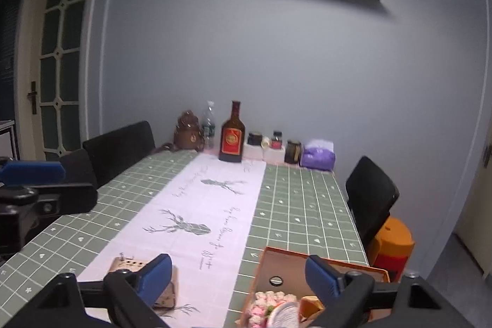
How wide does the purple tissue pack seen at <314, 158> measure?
Approximately 9.5 centimeters.
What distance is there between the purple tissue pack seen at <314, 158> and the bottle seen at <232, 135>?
Approximately 36.5 centimeters.
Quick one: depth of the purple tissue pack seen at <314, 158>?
Approximately 110.6 centimeters.
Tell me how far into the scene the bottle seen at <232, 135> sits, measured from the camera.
Approximately 104.7 centimeters.
